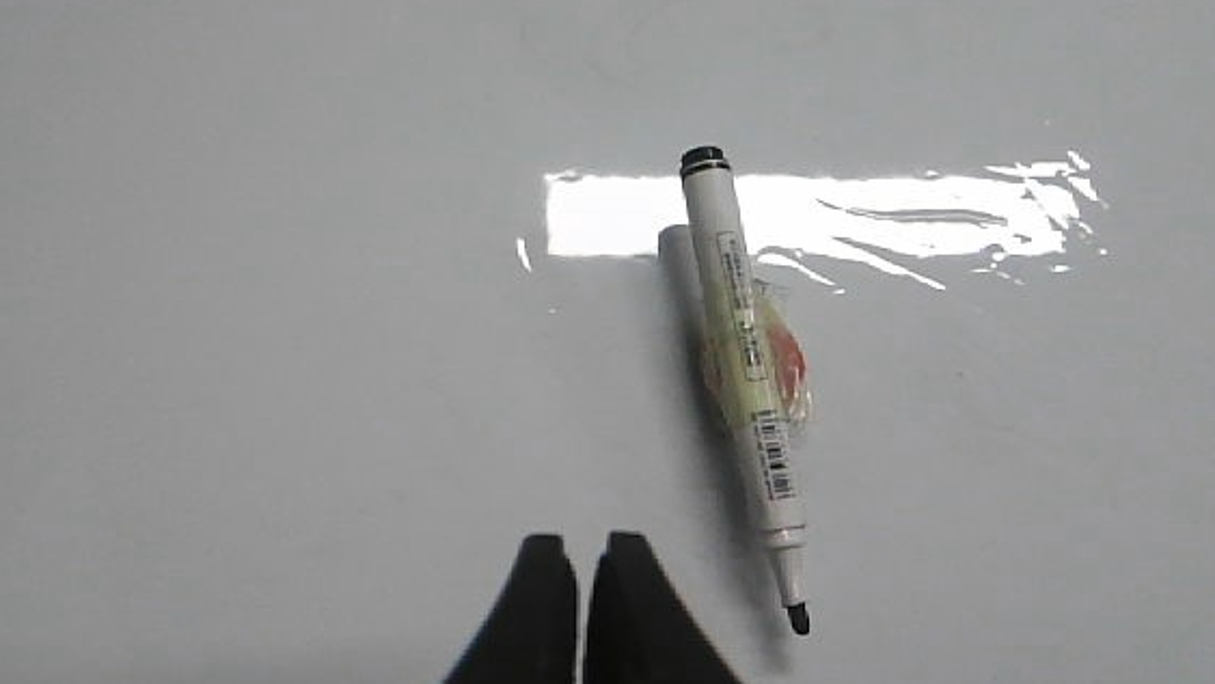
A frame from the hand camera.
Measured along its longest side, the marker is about 13.7 centimetres.
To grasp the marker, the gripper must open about 1.6 centimetres.
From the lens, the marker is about 29.1 centimetres away.
